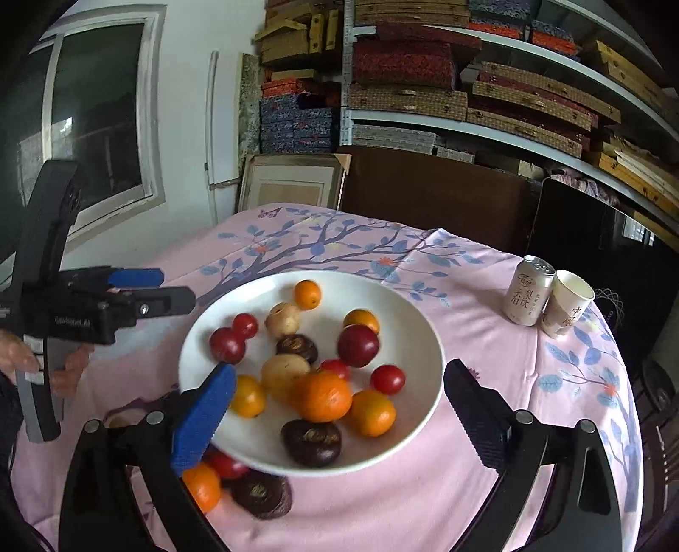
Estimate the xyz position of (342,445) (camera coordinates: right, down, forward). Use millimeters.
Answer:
(1, 121, 178)

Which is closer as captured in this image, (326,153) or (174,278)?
(174,278)

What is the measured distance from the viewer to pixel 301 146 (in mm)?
1294

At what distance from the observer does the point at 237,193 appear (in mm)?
1448

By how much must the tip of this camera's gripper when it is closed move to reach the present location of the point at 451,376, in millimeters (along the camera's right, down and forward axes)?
(46, 1, -28)

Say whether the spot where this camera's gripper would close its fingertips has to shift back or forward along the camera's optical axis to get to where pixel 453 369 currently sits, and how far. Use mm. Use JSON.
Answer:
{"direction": "back", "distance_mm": 29}

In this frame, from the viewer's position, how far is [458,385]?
0.09 m

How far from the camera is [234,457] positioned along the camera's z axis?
14.2 cm

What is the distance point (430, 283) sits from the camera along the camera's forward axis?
39.5cm

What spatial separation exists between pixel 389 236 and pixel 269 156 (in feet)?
3.65

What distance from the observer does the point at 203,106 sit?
0.99 meters

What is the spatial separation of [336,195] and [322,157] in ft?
0.71

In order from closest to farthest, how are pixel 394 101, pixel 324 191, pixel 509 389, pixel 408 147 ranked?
1. pixel 509 389
2. pixel 394 101
3. pixel 408 147
4. pixel 324 191

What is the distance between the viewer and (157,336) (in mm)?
274

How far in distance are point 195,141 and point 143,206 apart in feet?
1.42

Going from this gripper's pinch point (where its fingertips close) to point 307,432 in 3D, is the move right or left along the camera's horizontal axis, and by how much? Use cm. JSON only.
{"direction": "left", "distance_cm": 2.5}

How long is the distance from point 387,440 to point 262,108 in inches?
67.75

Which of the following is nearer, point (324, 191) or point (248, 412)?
point (248, 412)

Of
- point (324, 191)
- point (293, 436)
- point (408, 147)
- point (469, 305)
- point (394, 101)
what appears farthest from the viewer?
point (324, 191)

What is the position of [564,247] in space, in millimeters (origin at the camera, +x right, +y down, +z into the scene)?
(873, -166, 735)

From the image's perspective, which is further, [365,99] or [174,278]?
[365,99]

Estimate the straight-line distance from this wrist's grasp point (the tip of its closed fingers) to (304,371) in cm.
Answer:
8.8

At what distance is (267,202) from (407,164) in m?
0.76

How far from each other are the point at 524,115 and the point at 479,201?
46.0 centimetres

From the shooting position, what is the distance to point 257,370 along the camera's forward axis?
24.3 cm

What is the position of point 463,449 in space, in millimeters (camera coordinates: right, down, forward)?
(107, 140, 181)

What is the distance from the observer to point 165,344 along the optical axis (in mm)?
266
